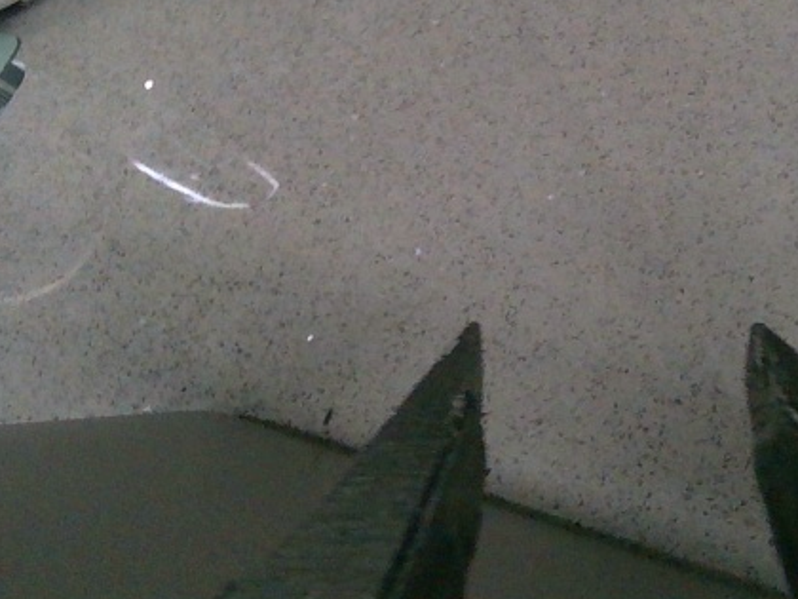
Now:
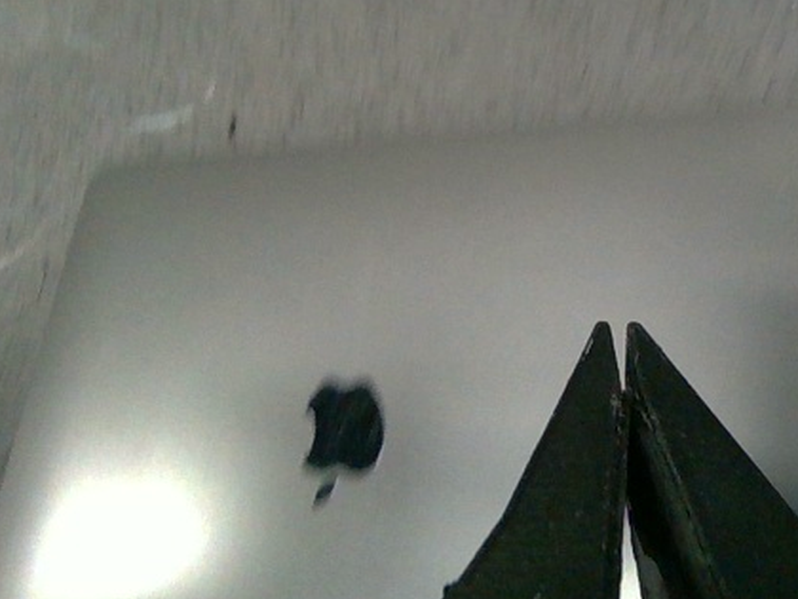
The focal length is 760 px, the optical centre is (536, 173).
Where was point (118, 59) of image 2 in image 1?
[238, 367]
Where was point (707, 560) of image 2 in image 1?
on the gripper
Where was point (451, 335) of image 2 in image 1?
out of view
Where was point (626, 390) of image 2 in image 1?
on the gripper
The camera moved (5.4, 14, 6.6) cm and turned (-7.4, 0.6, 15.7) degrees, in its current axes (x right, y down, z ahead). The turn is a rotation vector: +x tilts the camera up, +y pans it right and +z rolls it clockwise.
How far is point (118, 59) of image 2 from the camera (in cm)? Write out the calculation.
Match in image 1: (238, 367)
Lens distortion: small
With the camera's turn undone = (238, 367) rotated by (7.4, -0.6, -15.7) degrees = (287, 339)
Shift in y = 339 − 59 = 280 px
Pixels from centre = 339 − 173 = 166 px
Depth = (focal length × move down − pixels from centre × move ahead) ÷ shift = (760 × 14 − 166 × 6.6) ÷ 280 = (10640 − 1095.6) ÷ 280 = 9544.4 ÷ 280 = 34.1 cm
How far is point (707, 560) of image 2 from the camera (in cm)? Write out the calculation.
Match in image 1: it moves with the camera, so can't triangulate
Estimated depth ≈ 6.5 cm
